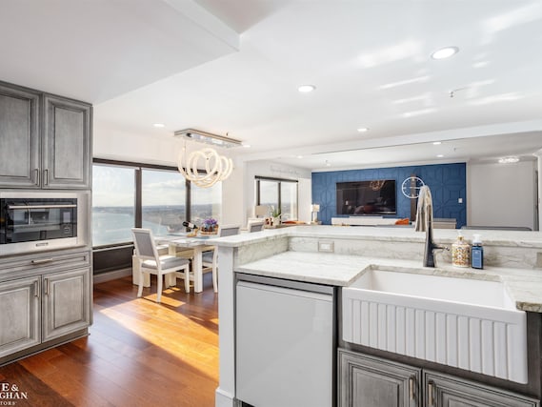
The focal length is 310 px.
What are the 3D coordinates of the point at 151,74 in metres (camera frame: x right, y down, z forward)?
(-0.84, -0.91, 2.19)

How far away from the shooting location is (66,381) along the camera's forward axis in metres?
2.11

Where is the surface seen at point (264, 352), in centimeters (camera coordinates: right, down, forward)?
(-3, 78, 163)

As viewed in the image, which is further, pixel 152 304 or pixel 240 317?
pixel 152 304

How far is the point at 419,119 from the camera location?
4109 mm

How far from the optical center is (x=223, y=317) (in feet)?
5.87

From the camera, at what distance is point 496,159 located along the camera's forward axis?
756cm

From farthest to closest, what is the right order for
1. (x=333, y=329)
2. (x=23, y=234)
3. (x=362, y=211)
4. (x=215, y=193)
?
(x=362, y=211), (x=215, y=193), (x=23, y=234), (x=333, y=329)

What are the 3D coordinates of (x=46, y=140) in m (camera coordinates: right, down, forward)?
(-1.82, -0.51, 2.52)

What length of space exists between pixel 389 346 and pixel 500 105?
11.5 ft

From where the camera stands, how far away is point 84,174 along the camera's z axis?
2.80 m

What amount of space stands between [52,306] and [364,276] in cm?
251

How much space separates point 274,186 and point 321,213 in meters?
2.28

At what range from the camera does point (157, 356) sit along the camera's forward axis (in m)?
2.45

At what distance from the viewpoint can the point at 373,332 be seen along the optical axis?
134 cm

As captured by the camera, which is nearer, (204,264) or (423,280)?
(423,280)

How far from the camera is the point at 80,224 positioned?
9.08 ft

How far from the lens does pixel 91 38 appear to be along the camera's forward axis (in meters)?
1.75

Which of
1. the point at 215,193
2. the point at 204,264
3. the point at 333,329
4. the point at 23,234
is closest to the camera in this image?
the point at 333,329

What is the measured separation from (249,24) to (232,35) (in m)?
0.12

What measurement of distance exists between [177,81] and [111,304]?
2695mm

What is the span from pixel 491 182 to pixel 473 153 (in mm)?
1521

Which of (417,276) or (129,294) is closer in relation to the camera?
(417,276)
